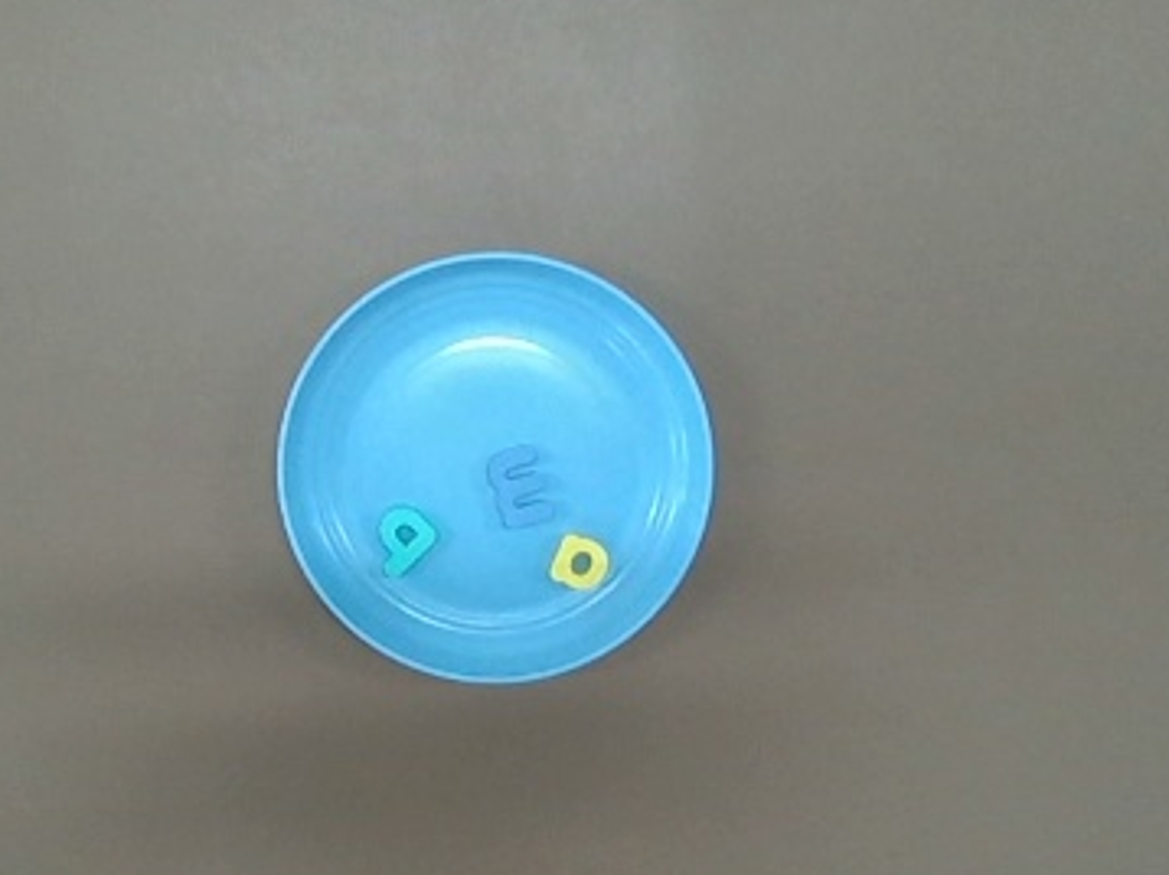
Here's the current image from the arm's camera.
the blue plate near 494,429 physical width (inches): 8
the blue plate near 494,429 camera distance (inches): 23
